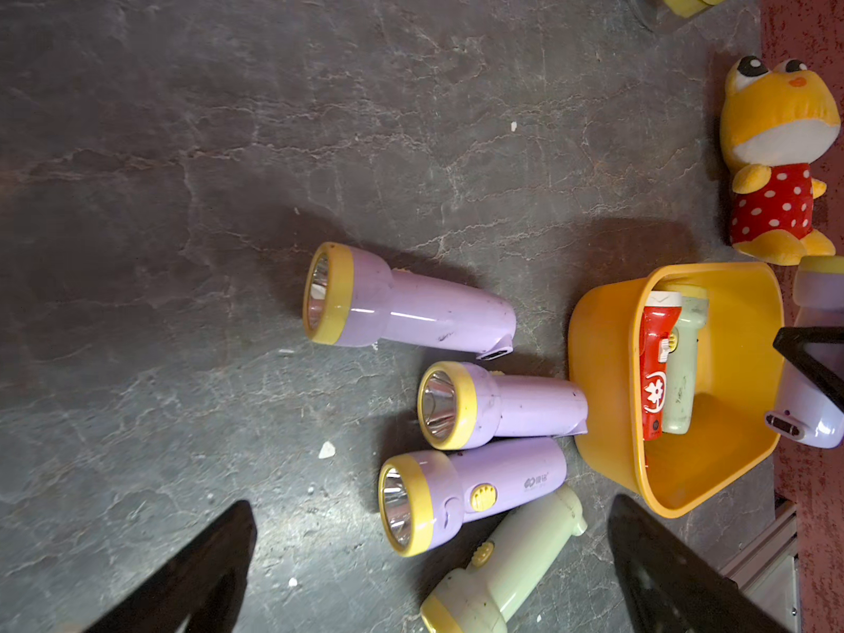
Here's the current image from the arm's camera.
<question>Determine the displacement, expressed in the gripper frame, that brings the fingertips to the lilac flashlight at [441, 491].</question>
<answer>right 0.5 cm, then down 6.8 cm, then forward 6.0 cm</answer>
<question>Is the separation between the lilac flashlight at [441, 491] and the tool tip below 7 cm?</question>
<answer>no</answer>
